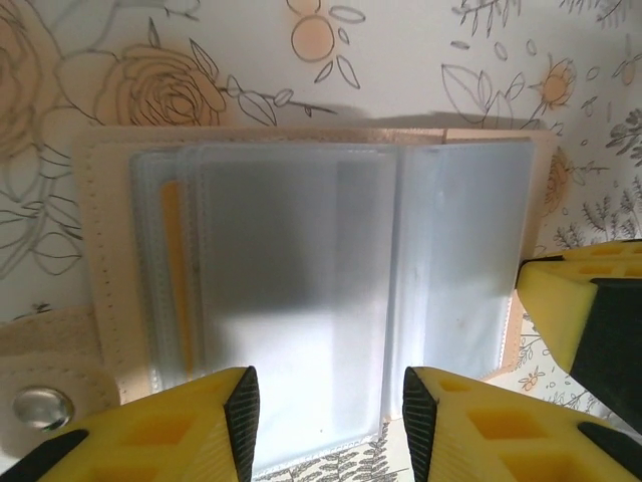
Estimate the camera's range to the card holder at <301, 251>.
Roughly 0.104 m.
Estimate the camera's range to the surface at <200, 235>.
Roughly 0.093 m.
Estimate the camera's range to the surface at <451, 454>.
Roughly 0.062 m.
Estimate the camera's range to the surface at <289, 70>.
Roughly 0.103 m.
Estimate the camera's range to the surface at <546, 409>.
Roughly 0.067 m.
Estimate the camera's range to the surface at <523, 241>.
Roughly 0.157 m.
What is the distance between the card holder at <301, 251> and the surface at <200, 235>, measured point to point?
Roughly 0.026 m.
